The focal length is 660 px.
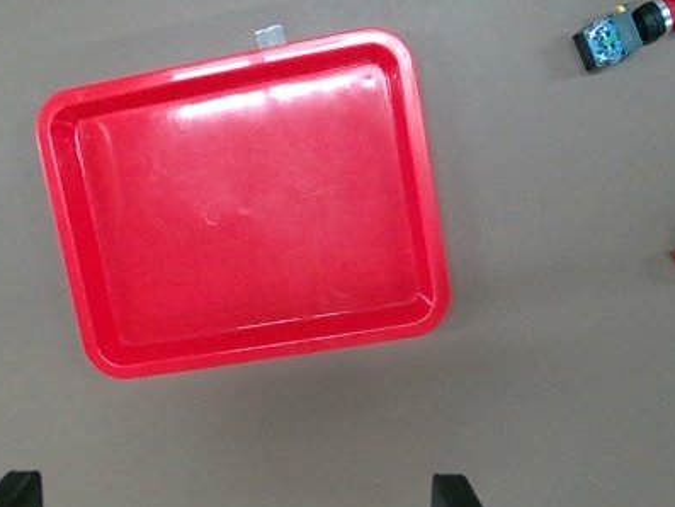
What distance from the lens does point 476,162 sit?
0.582 metres

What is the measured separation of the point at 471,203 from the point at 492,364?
0.147 metres

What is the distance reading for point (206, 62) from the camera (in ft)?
1.797

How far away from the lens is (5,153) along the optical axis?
0.585 metres

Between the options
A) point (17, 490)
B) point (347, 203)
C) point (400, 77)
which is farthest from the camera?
point (347, 203)

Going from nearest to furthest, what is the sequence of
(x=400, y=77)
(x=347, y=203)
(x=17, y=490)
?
(x=17, y=490) → (x=400, y=77) → (x=347, y=203)

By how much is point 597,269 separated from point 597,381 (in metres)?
0.102

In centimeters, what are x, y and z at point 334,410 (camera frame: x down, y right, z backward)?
(14.6, -0.4, -61.9)

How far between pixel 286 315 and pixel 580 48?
33.8cm

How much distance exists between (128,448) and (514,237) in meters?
0.413

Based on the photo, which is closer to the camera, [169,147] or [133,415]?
[169,147]

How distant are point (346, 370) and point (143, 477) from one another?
0.744 ft

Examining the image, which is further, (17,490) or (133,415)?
(133,415)

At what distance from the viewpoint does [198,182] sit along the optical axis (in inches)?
23.06

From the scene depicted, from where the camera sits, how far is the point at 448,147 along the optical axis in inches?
22.82

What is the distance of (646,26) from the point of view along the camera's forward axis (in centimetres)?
54.0

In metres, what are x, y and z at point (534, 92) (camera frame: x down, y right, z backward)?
(-0.137, 0.166, -0.572)

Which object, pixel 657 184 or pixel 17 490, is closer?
pixel 17 490

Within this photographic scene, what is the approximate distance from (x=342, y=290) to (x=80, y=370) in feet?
0.865

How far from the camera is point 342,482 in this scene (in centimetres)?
62.9

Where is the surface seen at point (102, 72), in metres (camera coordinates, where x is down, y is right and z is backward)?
(-0.163, -0.211, -0.573)

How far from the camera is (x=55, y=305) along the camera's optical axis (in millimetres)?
607

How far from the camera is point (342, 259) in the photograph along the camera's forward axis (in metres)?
0.595
